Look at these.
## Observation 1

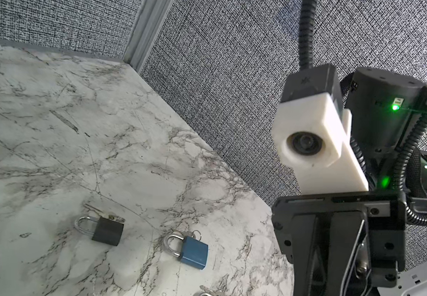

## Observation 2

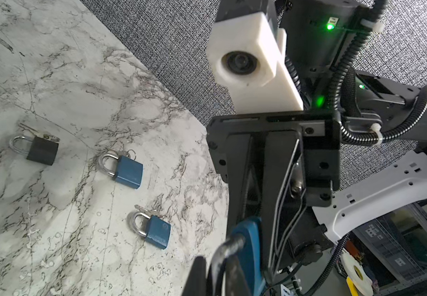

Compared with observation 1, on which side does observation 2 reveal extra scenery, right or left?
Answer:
Right
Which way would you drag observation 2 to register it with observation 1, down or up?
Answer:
Down
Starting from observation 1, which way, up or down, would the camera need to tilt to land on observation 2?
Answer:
Down
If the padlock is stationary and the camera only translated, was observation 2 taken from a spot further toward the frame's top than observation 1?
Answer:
No
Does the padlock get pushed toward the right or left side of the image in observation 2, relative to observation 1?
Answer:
Left
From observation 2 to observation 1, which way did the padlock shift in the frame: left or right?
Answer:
Right
